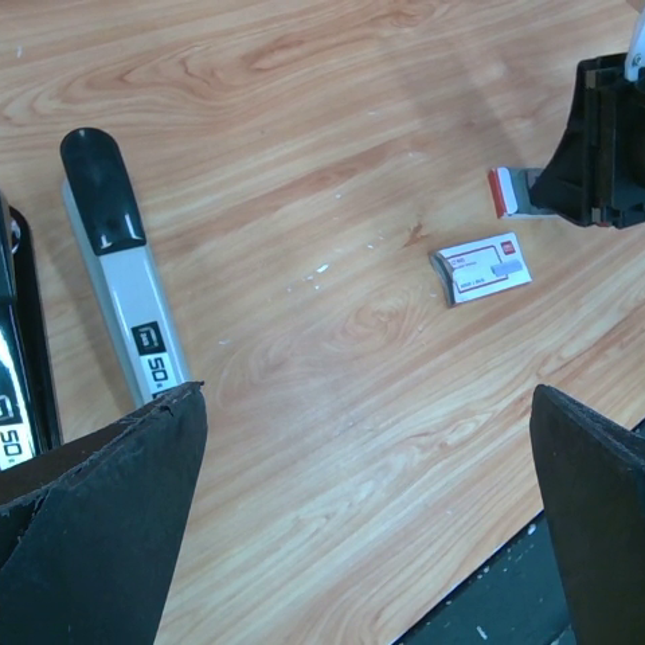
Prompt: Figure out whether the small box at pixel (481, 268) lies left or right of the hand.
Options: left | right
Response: right

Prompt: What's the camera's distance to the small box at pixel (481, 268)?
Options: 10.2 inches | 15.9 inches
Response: 15.9 inches

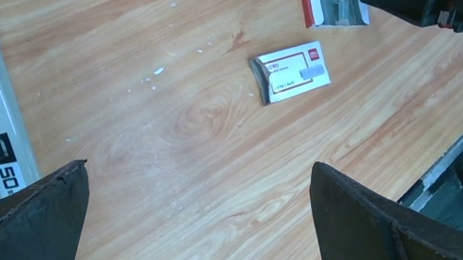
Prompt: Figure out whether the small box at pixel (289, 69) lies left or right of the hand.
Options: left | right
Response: right

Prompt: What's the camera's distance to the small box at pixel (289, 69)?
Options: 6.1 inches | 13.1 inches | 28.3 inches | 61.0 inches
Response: 13.1 inches

